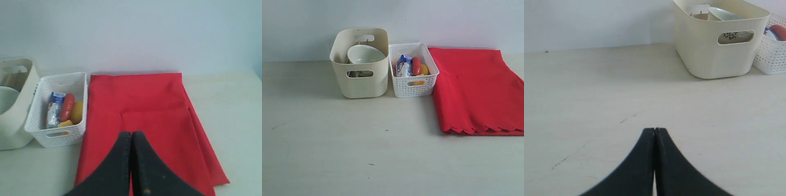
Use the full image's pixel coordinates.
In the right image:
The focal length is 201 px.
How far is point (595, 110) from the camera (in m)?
0.407
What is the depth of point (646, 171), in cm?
7.3
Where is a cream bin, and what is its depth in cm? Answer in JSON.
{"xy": [716, 53], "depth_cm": 44.0}
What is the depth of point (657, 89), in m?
0.462
